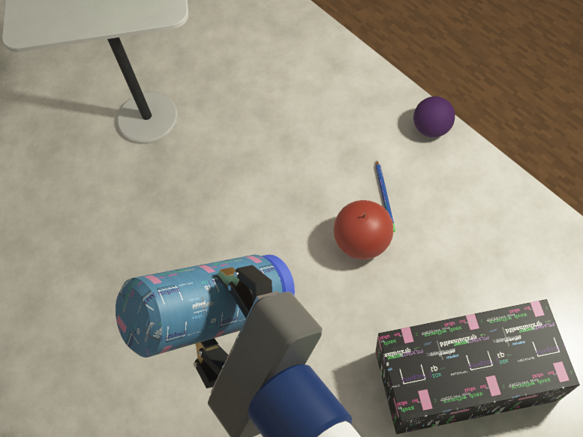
Taking depth into account, the pen @ (383, 190) and the box @ (474, 366) are 30.5 cm apart.
The distance of the surface at (385, 358) from the jar @ (187, 304) is about 34.8 cm.
Out of the ball @ (434, 117) and the jar @ (187, 304), closest to the camera is the jar.
Checking the box @ (474, 366) against the pen @ (383, 190), the one with less depth is the box.
From the lens, the surface at (254, 261) is about 61.1 cm away.
Comparing the surface at (124, 136) and the surface at (143, 21), the smaller distance from the camera belongs to the surface at (143, 21).
The z-distance from the camera to the surface at (385, 358) is 81.2 cm.
